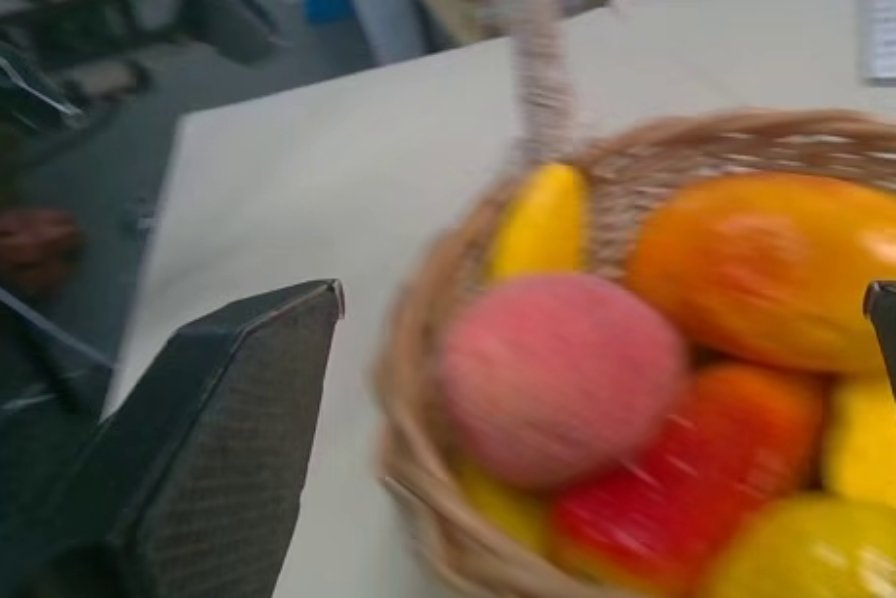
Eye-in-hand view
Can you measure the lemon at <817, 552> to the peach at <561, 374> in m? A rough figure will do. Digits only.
0.07
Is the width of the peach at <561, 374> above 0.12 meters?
No
